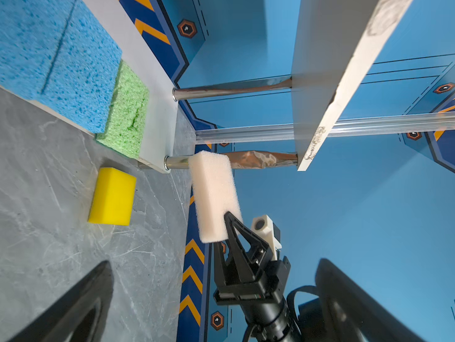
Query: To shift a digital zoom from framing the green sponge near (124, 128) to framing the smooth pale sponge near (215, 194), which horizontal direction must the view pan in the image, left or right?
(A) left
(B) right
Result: (B) right
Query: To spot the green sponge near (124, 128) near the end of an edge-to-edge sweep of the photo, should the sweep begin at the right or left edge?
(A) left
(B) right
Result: (B) right
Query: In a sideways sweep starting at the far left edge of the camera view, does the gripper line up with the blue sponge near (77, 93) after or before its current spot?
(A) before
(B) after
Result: (A) before
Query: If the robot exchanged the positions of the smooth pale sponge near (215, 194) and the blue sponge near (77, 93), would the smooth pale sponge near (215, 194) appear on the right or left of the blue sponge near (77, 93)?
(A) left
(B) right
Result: (A) left
